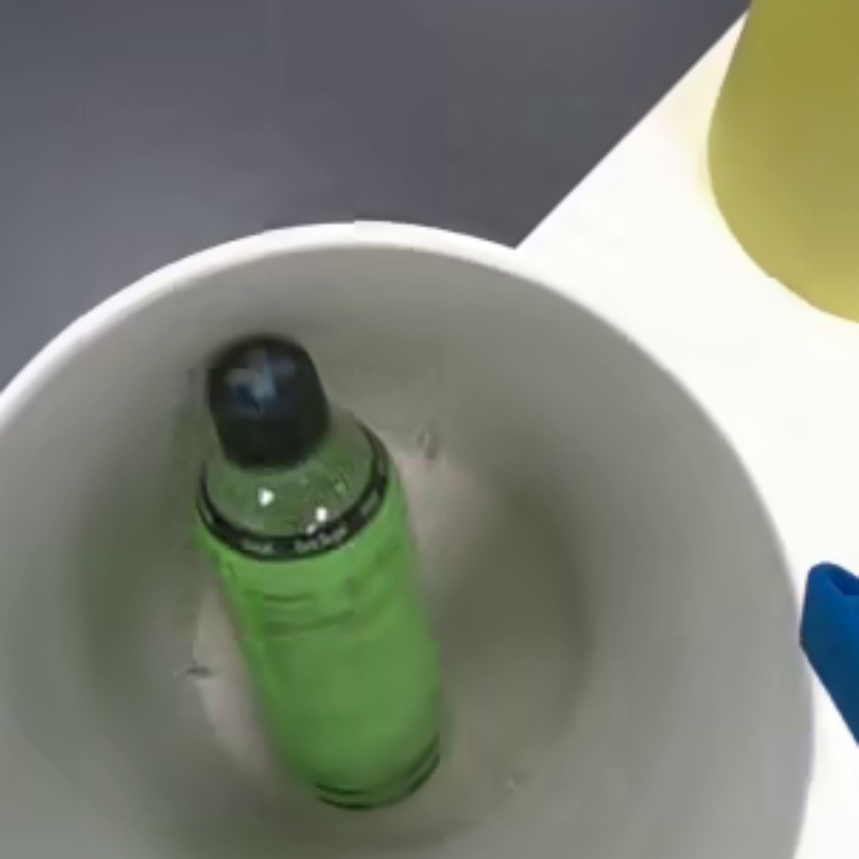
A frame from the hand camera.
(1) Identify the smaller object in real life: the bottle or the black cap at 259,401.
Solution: the black cap
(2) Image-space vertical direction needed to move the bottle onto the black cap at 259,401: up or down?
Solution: up
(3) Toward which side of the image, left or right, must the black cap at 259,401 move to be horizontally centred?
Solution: right
